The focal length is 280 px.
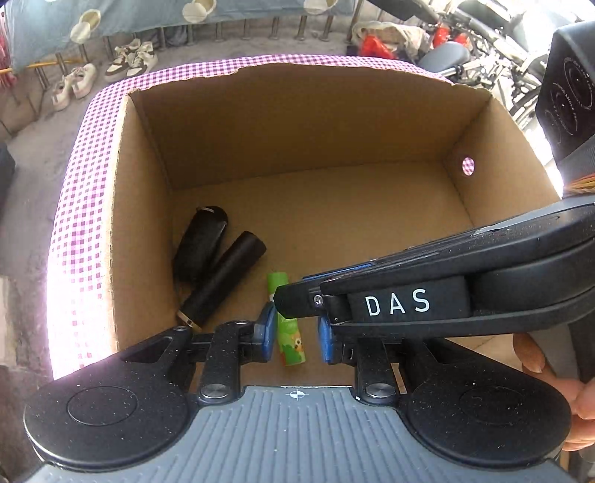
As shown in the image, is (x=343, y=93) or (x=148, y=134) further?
(x=343, y=93)

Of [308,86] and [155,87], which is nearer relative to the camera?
[155,87]

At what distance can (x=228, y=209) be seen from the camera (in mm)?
210

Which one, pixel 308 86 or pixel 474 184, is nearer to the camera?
pixel 308 86

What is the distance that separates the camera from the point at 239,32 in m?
1.057

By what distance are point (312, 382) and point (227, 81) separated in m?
0.198

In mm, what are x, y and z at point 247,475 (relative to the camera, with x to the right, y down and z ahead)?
(-9, 38, 34)

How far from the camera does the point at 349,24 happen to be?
113.5 centimetres

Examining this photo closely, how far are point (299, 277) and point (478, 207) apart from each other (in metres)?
0.196

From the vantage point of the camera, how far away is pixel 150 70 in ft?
2.997

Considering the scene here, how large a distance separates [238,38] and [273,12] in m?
0.227

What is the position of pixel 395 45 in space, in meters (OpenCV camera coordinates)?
(0.464, -0.971, 1.030)

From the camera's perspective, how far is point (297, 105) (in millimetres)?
170

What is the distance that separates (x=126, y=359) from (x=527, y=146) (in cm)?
29.3

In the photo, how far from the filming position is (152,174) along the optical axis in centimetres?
15.4

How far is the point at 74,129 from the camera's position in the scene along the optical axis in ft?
2.456

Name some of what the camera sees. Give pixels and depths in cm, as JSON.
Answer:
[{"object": "cardboard box", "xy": [298, 123], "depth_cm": 18.5}, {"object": "purple checked cloth", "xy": [80, 223], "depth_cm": 18.8}, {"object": "black cylinder", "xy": [223, 279], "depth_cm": 17.2}, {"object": "rounded black case", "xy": [201, 243], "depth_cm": 18.1}, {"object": "green glue stick", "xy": [292, 342], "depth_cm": 16.9}]

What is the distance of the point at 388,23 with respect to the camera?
100.8 cm
